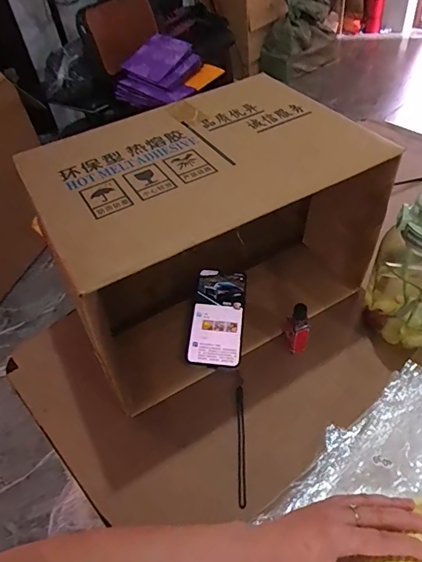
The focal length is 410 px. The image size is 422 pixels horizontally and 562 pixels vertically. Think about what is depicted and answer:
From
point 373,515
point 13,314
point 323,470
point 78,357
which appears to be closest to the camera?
point 373,515

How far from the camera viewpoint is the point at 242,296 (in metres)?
0.616

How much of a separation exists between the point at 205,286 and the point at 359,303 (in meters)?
0.235

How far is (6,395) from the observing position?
4.557 ft

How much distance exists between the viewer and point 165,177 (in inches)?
18.32

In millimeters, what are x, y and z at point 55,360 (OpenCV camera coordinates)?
(-226, 116, 605)

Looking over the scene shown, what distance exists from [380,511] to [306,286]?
325 mm

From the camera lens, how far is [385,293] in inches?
23.90

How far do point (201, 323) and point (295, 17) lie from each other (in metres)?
2.569

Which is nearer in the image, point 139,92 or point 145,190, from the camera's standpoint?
point 145,190

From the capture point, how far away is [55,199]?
19.37 inches

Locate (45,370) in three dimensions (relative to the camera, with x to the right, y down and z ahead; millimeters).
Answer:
(-240, 129, 599)

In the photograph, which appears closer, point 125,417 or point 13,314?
point 125,417

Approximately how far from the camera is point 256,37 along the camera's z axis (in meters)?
2.545

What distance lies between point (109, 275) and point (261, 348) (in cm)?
28.6

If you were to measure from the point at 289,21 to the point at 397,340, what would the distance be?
2.524 metres

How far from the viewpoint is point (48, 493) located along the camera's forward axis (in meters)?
1.203

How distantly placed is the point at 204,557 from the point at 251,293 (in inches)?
13.43

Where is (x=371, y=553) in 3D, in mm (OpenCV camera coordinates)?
(143, 243, 369)

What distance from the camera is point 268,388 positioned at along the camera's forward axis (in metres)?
0.549

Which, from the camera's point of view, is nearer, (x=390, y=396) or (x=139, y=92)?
(x=390, y=396)

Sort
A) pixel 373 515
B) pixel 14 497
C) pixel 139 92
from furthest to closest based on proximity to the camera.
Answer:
1. pixel 139 92
2. pixel 14 497
3. pixel 373 515

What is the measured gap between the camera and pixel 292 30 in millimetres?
2521
